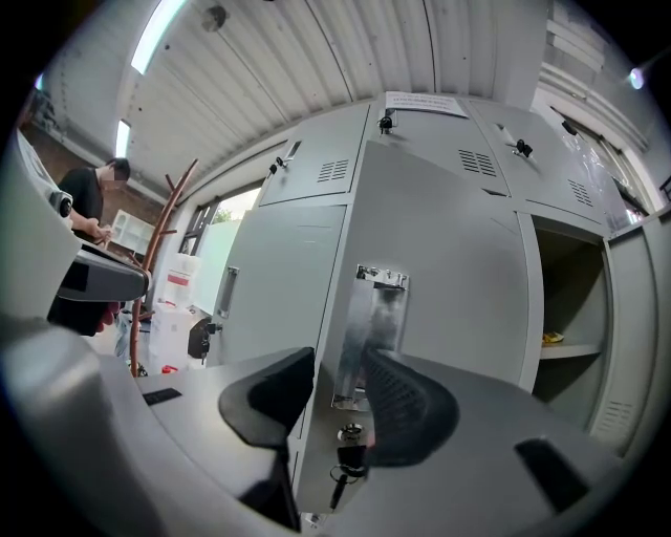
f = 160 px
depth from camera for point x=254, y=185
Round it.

Approximately 83 in.

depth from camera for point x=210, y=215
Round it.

Approximately 98 in.

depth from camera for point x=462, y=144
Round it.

Approximately 9 in.

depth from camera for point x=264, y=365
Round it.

Approximately 3 in.

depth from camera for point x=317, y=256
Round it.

Approximately 10 in.

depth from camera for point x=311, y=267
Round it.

Approximately 10 in.

